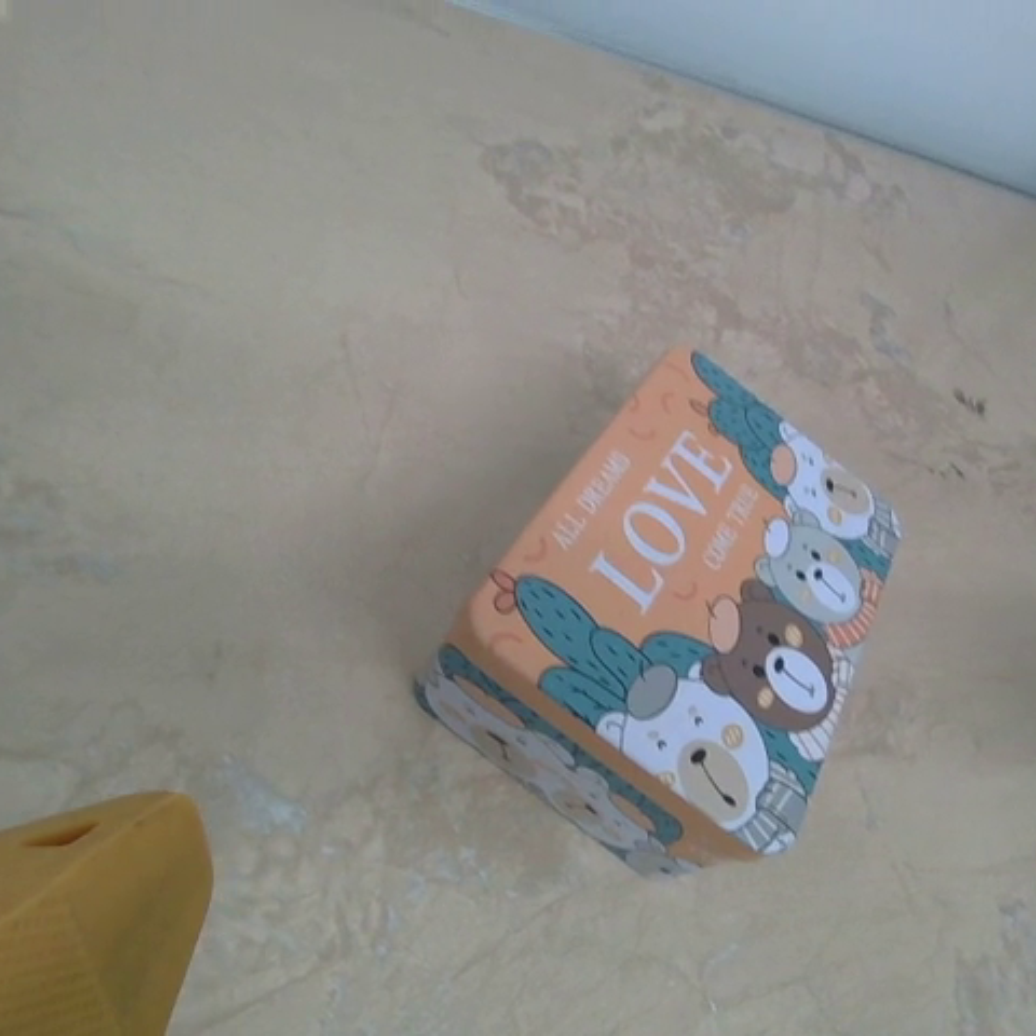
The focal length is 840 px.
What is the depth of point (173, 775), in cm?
26.4
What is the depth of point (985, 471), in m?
0.548
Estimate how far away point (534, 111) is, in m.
0.522
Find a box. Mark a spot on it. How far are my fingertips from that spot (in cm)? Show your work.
Where the fingertips would meet: at (615, 819), depth: about 9.4 cm
Box: at (652, 659), depth: about 27.7 cm
Ahead = object depth - fingertip depth = 27.7 - 9.4 = 18.3 cm
Right of the fingertips: about 1.4 cm
Down from the fingertips: about 1.4 cm
Distance = sqrt(ahead^2 + right^2 + down^2) = sqrt(18.3^2 + 1.4^2 + 1.4^2) = 18.4 cm
